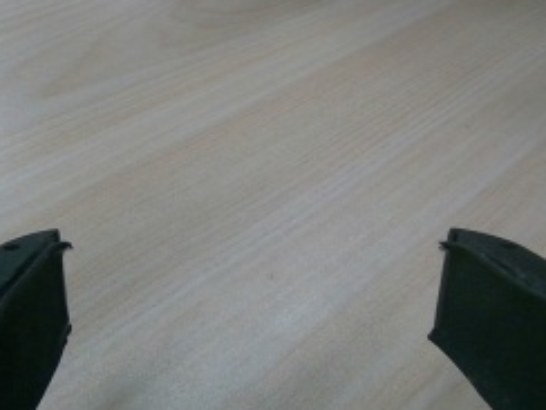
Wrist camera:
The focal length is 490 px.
the spot at (524,352) camera depth	7.9 centimetres
estimated depth of the spot at (218,386)	11.9 centimetres
the spot at (397,263) distance from viewpoint	15.0 centimetres
